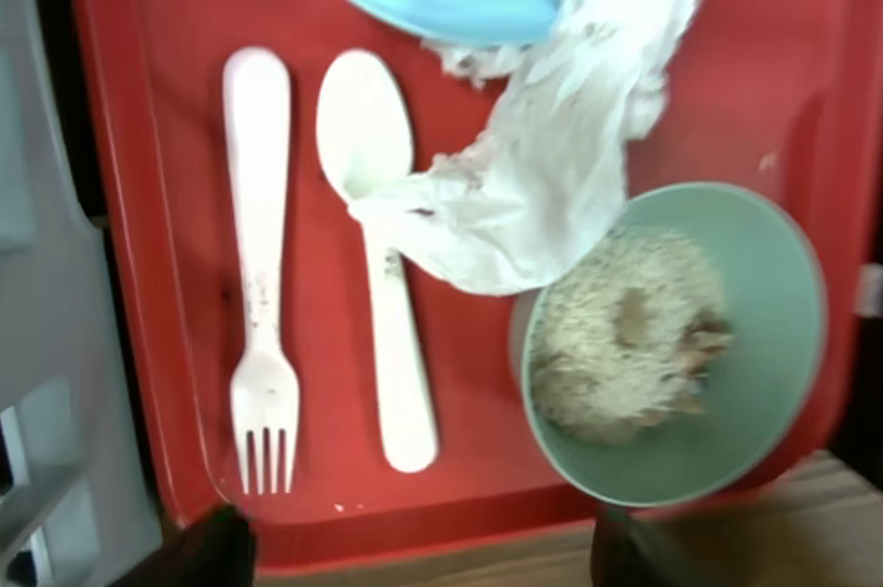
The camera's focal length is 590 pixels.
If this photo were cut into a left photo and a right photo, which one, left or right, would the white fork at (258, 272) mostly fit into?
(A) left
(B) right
(A) left

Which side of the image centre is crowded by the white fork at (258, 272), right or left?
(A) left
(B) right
(A) left

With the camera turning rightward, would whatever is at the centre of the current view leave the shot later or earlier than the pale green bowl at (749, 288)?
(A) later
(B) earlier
(B) earlier

